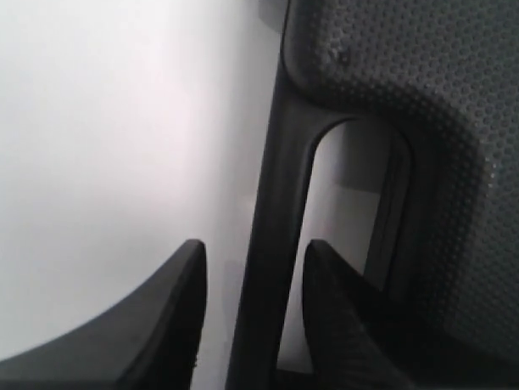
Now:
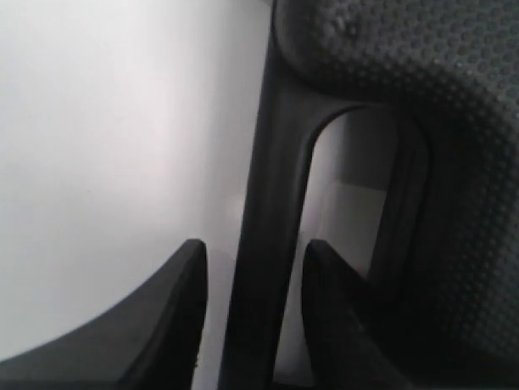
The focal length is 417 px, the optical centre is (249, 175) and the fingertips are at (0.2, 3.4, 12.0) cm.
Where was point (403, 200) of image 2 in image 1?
[392, 198]
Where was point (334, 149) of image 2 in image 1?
[334, 155]
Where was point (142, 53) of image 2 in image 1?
[164, 70]
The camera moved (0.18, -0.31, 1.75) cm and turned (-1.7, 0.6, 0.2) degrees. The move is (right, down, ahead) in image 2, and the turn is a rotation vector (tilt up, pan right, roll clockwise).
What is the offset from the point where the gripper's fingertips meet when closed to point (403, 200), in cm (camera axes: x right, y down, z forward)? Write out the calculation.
Match in image 1: (392, 198)
Lens distortion: small
With the camera's turn undone = (392, 198) rotated by (1.7, -0.6, -0.2) degrees = (387, 185)
Shift in x = 387 - 403 = -16 px
Pixels from centre = 387 - 249 = 138 px
Depth = (focal length · move right - pixels from centre · move ahead) / shift = (417 · 0.18 - 138 · 1.75) / (-16) = (75.06 - 241.5) / (-16) = -166.44 / (-16) = 10.4 cm
Right of the camera = (x - centre x) · depth / focal length = (403 - 249) · 10.4 / 417 = 3.8 cm
Down from the camera = (y - centre y) · depth / focal length = (200 - 175) · 10.4 / 417 = 0.6 cm
Offset = (right, down, depth) - fingertips = (3.8, 0.6, 10.4) - (0.2, 3.4, 12.0) = (3.6, -2.8, -1.6) cm
Between the fingers? no
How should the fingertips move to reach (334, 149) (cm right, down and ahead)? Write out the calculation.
Match in image 1: (334, 155)
Lens distortion: small
With the camera's turn undone = (334, 155) rotated by (1.7, -0.6, -0.2) degrees = (330, 142)
Shift in y = 142 - 149 = -7 px, too small to triangulate
Depth by eye ≈ 13.4 cm
Right of the camera = (x - centre x) · depth / focal length = (334 - 249) · 13.4 / 417 = 2.7 cm
Down from the camera = (y - centre y) · depth / focal length = (149 - 175) · 13.4 / 417 = -0.8 cm
Offset = (right, down, depth) - fingertips = (2.7, -0.8, 13.4) - (0.2, 3.4, 12.0) = (2.5, -4.2, 1.4) cm
Between the fingers? no
